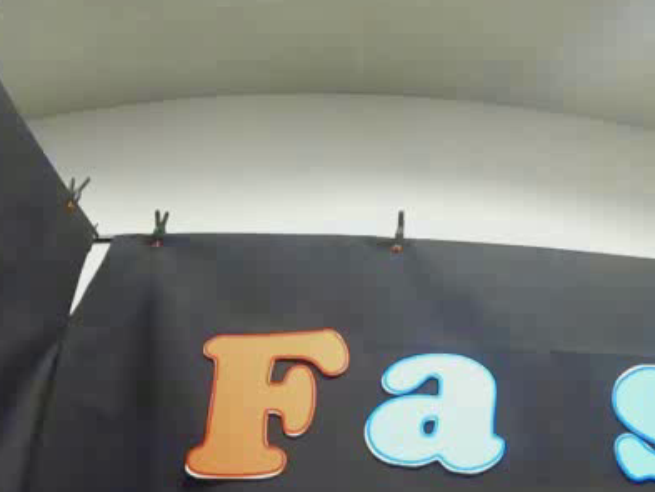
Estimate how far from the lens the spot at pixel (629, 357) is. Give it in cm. That's 69.9 cm.
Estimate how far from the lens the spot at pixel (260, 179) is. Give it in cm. That's 212.0 cm.
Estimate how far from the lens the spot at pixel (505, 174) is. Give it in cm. That's 202.2 cm.
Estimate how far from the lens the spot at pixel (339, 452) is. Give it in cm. That's 69.6 cm.
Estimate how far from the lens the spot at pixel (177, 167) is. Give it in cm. That's 223.9 cm.
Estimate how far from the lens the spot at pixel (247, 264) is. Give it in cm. That's 98.3 cm.
